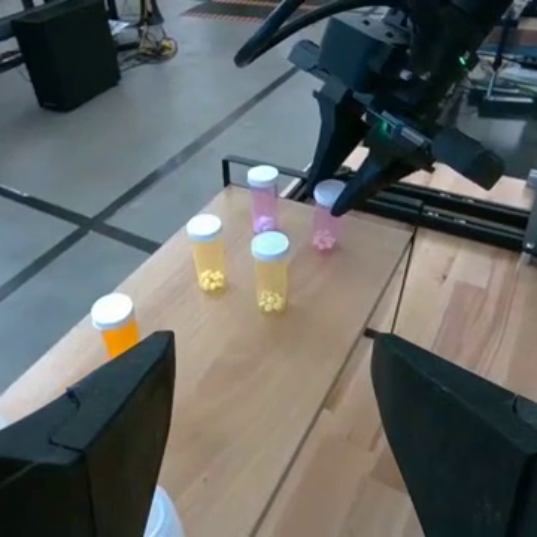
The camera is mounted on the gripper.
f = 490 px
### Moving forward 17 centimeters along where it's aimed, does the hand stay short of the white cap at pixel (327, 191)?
yes

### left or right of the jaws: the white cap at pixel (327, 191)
right

